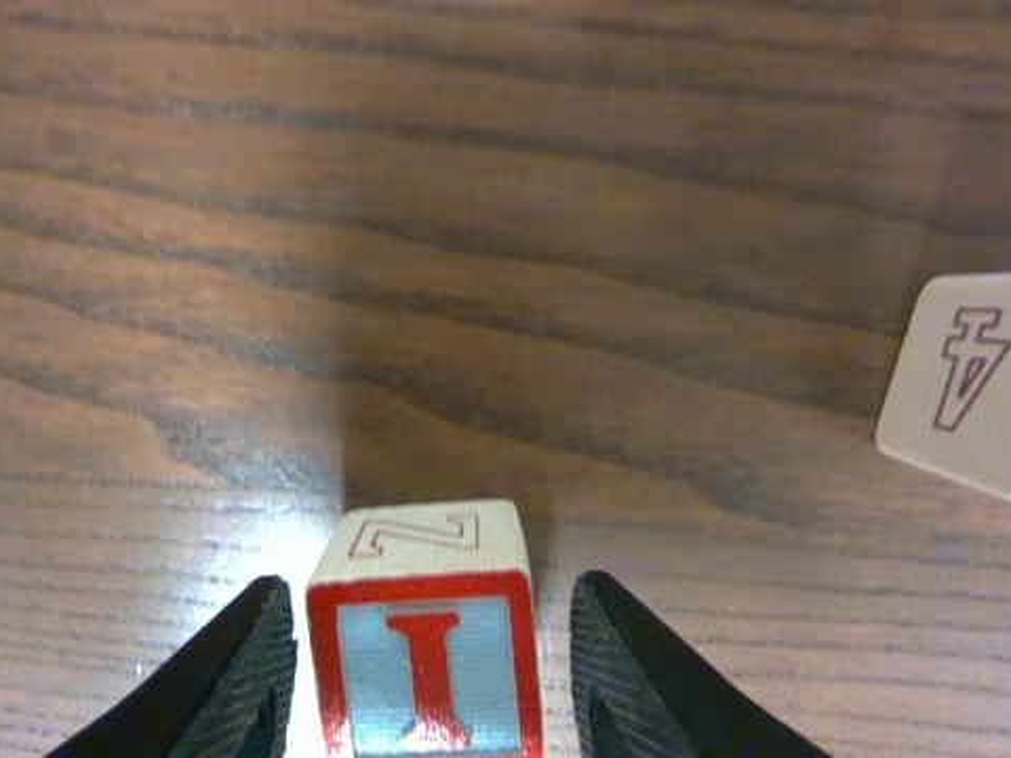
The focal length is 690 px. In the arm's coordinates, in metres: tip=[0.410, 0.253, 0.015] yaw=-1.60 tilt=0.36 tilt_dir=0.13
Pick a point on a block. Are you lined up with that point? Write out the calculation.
Block: pixel (422, 586)
Spot straight below the gripper: (422, 626)
Error right in the picture ≈ 0.001 m
Error up in the picture ≈ 0.008 m
Picture right, in the arm's axes = (cos(yaw), sin(yaw)) = (cos(-1.60), sin(-1.60)) = (-0.029, -1.000)
Picture up, in the arm's axes = (-sin(yaw), cos(yaw)) = (1.000, -0.029)
Move = error right × picture right + error up × picture up = 0.001 × (-0.029, -1.000) + 0.008 × (1.000, -0.029) = (0.008, -0.001) m
Goal = tip + move = (0.410, 0.253) + (0.008, -0.001) = (0.418, 0.252) m
Distance to move = √(0.008² + (-0.001)²) = 0.008 m
Lined up (within 0.02 m)? 0.008 < 0.02, so yes
